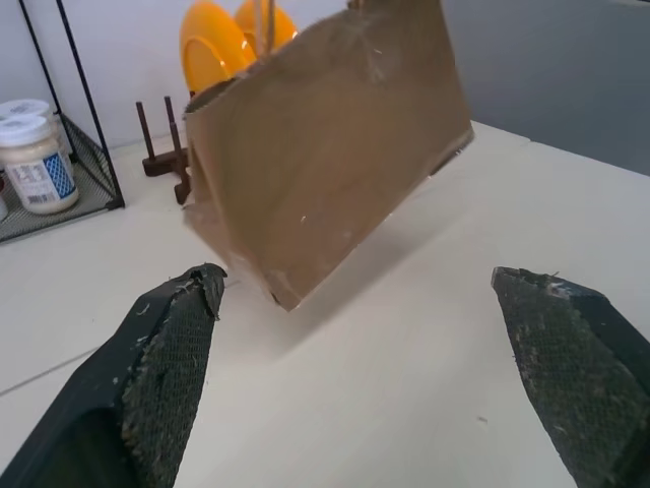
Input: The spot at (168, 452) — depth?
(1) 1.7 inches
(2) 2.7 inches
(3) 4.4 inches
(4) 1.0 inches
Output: (2)
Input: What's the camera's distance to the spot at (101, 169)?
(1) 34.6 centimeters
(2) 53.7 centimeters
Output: (2)
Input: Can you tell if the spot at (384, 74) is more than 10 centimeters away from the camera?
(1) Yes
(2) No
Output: (1)
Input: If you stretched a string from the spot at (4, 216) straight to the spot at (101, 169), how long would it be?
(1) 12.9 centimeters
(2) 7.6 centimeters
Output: (1)
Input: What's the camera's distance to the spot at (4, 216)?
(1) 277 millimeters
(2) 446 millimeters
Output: (2)
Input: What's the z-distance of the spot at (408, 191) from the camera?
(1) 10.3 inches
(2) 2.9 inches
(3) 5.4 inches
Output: (1)
